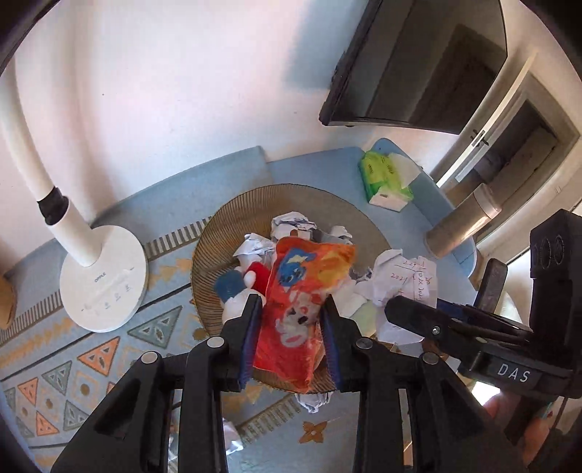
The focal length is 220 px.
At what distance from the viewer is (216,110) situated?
0.875 ft

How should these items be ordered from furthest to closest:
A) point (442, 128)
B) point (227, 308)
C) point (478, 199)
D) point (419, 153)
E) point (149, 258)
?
point (419, 153) > point (442, 128) > point (478, 199) > point (149, 258) > point (227, 308)

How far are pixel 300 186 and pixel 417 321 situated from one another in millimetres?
246

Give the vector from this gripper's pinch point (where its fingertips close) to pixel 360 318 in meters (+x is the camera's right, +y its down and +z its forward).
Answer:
(0.085, 0.054, 0.114)

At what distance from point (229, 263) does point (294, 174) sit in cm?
24.9

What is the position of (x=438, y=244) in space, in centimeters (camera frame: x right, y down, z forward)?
(33.3, 0.4, 41.8)

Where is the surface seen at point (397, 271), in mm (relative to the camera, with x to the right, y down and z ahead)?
(77, 20, 144)

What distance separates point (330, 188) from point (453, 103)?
1.637 ft

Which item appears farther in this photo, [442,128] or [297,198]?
[442,128]

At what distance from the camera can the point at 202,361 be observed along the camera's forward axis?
65mm

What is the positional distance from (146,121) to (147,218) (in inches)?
5.96

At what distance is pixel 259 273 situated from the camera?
241 millimetres

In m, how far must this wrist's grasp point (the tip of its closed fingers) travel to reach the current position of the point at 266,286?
0.108

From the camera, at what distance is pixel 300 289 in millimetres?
116

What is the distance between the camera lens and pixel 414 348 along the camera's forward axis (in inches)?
12.07

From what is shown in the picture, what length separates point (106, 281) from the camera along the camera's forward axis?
0.220 meters

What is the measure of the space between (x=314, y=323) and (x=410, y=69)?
0.389 meters

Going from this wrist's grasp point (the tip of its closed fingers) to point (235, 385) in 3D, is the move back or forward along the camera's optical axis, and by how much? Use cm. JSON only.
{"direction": "back", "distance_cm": 6.5}

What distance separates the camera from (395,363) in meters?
0.068

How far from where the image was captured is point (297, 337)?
0.111m

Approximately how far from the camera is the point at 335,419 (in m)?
0.225

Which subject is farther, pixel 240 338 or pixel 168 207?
pixel 168 207

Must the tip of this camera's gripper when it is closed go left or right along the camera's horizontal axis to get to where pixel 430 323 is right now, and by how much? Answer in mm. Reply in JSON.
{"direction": "right", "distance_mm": 83}

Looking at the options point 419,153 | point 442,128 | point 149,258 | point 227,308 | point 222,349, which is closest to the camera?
point 222,349

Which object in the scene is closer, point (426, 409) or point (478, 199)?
point (426, 409)

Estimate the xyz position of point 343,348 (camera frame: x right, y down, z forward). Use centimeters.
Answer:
(2.1, 4.1, 7.9)

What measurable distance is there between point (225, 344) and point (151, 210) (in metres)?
0.315
